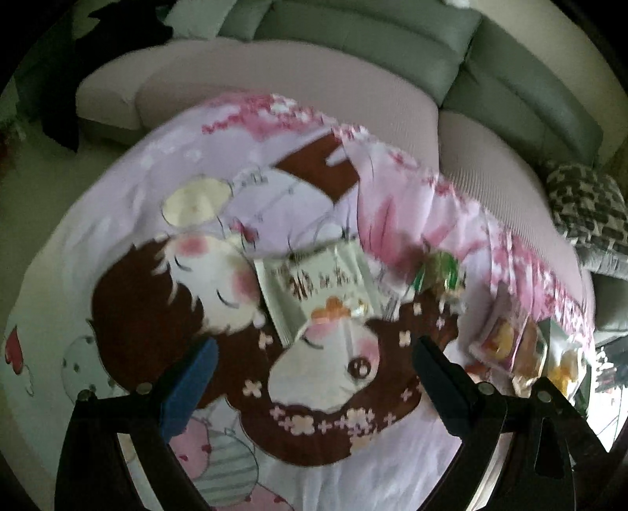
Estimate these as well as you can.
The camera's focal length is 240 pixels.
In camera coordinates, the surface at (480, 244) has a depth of 0.267m.
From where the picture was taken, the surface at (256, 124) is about 0.266m away.
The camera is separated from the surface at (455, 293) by 0.204m.
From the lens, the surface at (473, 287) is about 0.234m away.
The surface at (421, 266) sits 0.211m from the camera.
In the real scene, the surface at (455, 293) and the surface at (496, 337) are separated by 0.066m, point to point.
